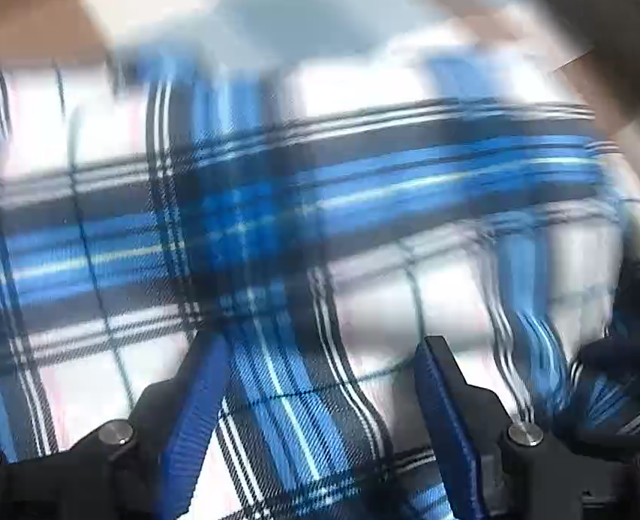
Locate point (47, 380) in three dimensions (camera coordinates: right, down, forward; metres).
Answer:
(-0.071, 0.033, 0.104)

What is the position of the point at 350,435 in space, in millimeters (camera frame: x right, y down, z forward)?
(9, 51, 128)

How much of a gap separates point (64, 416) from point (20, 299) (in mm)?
34

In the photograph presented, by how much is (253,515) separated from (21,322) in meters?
0.082

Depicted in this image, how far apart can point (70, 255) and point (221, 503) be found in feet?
0.261

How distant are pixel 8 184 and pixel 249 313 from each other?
0.081 m

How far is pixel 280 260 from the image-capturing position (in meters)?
0.131

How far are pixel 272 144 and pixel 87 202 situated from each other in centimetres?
5.6

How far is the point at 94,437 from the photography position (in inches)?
3.17

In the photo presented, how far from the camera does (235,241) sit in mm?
129

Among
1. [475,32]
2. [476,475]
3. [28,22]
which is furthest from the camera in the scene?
[475,32]

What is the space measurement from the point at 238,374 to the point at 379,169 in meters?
0.074

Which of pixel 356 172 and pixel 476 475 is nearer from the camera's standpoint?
pixel 476 475

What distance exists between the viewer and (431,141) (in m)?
0.148

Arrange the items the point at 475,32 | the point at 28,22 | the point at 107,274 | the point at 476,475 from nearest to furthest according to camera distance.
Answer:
the point at 476,475 < the point at 107,274 < the point at 28,22 < the point at 475,32

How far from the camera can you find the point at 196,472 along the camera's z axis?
0.311ft

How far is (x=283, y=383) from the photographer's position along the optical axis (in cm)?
12.9

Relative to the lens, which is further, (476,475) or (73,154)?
(73,154)

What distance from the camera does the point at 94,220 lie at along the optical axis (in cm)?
11.8

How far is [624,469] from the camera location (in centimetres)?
7.2

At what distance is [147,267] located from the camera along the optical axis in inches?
4.80

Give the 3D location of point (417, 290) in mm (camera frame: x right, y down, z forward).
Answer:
(30, 9, 140)

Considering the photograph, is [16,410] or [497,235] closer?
[16,410]
